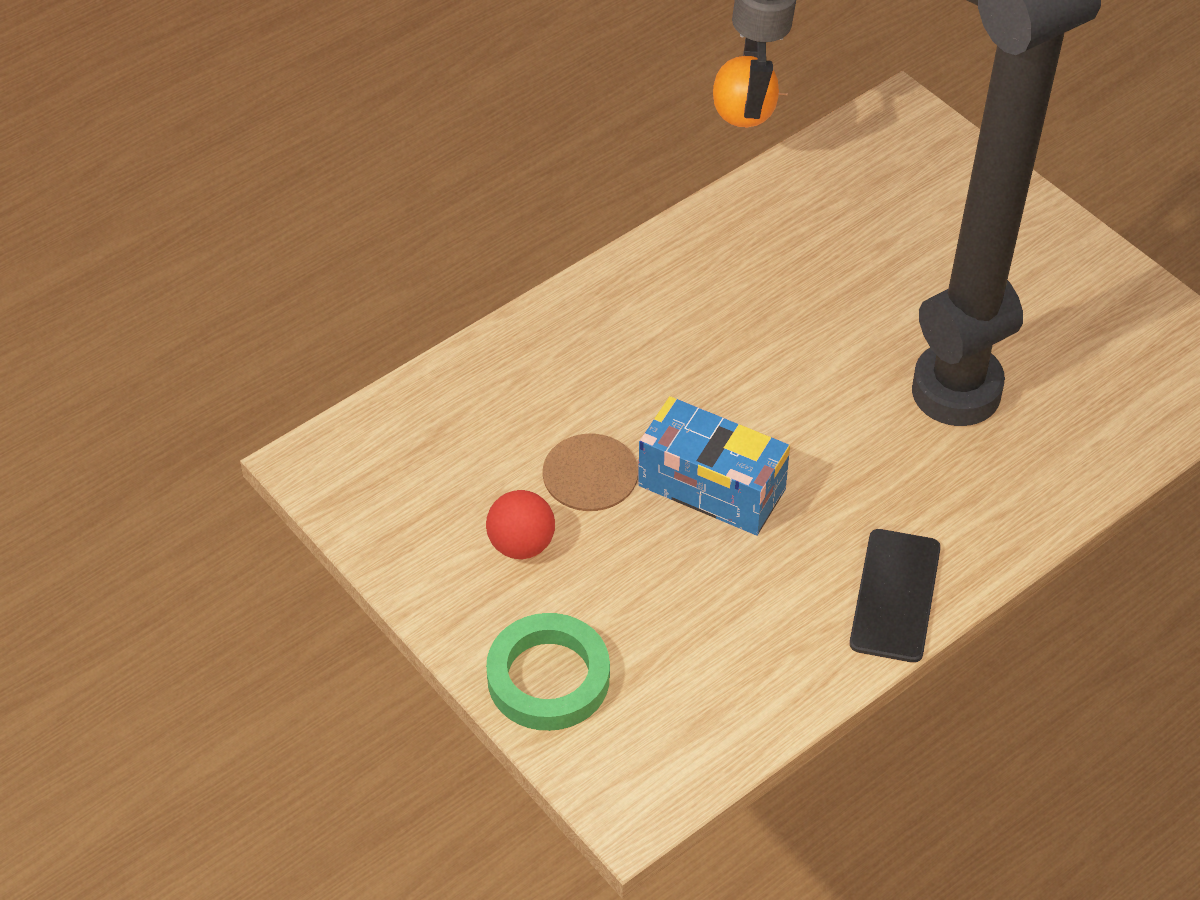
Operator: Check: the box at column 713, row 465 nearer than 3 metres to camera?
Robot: Yes
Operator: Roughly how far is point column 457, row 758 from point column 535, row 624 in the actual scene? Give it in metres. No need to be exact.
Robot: 1.0
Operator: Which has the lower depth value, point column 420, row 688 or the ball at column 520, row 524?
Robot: ball at column 520, row 524
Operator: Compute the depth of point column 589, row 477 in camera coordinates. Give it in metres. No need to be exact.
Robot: 2.2
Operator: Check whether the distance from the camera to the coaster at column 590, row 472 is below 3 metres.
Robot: Yes
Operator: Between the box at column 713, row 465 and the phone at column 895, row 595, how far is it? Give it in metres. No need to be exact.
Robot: 0.2
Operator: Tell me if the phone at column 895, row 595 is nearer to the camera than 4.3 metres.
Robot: Yes
